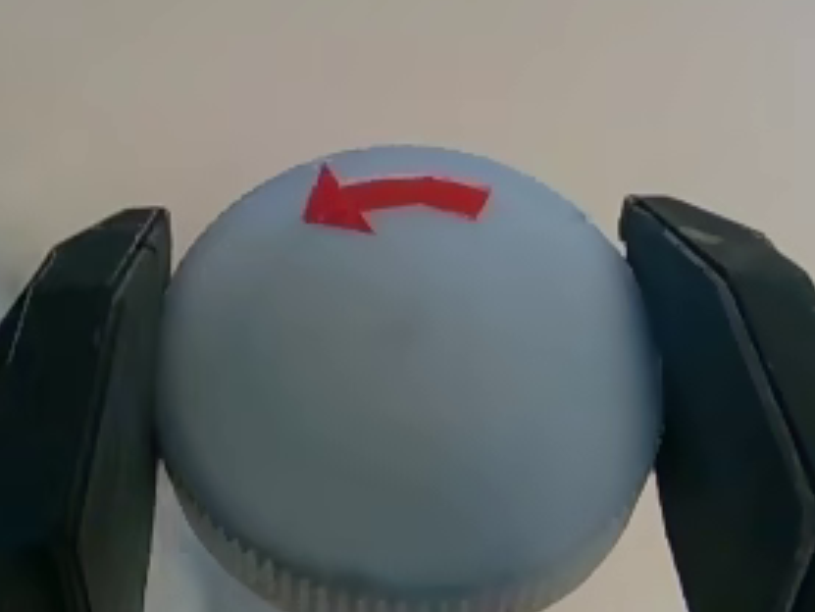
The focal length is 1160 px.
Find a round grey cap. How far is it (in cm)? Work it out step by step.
Position in the image: (404, 381)
Edges: (160, 395), (660, 395)
Apparent size = 660 - 160 = 500 px
Actual size ≈ 4.8 cm
Depth = focal length * actual size / apparent size = 1160 * 4.8 / 500 = 11.1 cm
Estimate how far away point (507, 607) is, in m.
0.10
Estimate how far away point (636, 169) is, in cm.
38.8
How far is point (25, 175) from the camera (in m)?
0.42
